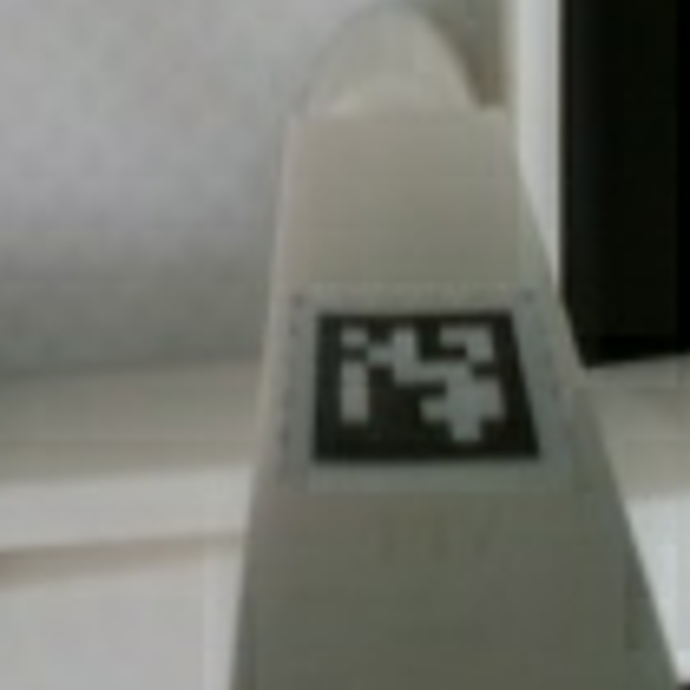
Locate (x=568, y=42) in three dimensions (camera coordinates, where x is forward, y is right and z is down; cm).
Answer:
(17.5, 3.8, -2.9)

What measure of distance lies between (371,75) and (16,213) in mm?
66

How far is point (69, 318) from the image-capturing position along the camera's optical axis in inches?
7.45

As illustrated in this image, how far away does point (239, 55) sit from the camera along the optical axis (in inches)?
6.97

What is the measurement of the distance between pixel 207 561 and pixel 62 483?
0.03m

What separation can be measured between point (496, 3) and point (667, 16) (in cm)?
2.9

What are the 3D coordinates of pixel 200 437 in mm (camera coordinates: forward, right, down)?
(177, -25, 9)

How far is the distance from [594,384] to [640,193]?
2.0 centimetres

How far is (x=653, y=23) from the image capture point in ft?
0.57

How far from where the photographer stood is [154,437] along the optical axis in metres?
0.18

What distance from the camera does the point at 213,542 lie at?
0.17 metres

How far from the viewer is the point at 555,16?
0.17 metres

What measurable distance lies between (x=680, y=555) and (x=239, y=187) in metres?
0.08

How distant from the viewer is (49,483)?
17.4 centimetres

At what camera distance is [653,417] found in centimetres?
17.5

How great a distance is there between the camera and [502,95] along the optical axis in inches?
6.94

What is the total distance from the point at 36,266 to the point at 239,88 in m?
0.04

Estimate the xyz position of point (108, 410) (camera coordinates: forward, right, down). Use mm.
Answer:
(184, -42, 6)
